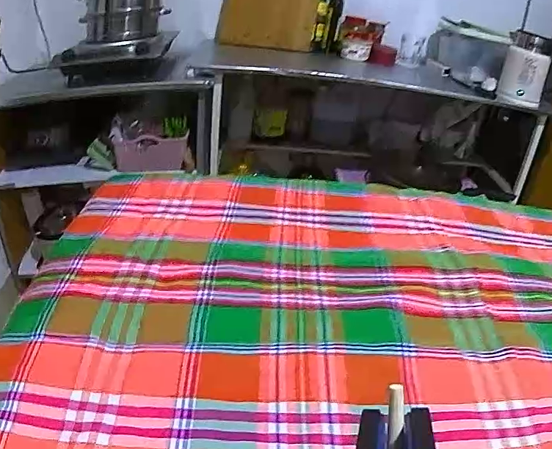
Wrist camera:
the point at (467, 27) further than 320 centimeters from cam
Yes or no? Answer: no
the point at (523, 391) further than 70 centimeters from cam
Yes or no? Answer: no
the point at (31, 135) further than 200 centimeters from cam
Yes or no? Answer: no
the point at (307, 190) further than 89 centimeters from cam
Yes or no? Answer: no
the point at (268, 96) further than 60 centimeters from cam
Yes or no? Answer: yes
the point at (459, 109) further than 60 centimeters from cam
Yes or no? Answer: yes
